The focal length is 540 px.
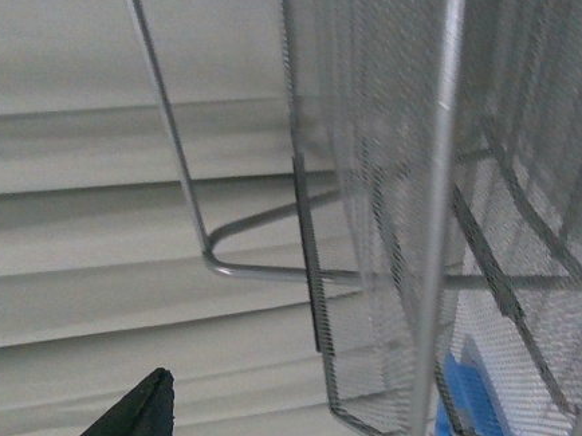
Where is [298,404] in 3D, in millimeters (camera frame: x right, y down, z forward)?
(10, 261, 735)

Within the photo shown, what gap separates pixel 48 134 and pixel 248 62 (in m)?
0.18

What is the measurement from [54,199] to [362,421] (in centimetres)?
37.3

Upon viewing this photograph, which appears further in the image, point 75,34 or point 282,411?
point 282,411

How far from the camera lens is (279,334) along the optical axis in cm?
63.9

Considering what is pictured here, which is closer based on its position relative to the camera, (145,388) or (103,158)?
(145,388)

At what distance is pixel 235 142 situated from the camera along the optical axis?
0.50 m

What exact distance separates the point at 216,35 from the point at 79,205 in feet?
0.67

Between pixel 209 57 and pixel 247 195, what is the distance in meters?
0.14

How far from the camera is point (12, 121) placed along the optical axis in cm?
46.3

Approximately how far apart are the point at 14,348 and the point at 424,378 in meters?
0.58

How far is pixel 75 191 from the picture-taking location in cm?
50.9

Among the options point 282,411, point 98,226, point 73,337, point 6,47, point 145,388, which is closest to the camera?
point 145,388

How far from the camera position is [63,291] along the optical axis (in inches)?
22.36

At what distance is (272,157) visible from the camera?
507mm

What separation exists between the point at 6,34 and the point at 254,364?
429 millimetres

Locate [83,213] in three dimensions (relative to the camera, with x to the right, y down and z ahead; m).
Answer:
(-0.192, -0.003, 0.511)

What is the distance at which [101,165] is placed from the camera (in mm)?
487

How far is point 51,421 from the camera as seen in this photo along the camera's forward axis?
0.67 m

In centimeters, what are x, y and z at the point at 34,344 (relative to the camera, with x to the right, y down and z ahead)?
(-29.4, 14.5, 62.3)

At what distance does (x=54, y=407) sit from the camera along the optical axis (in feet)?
2.17

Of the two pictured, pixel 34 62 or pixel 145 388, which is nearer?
pixel 145 388

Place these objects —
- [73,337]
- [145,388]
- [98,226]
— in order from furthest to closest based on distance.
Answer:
[73,337]
[98,226]
[145,388]
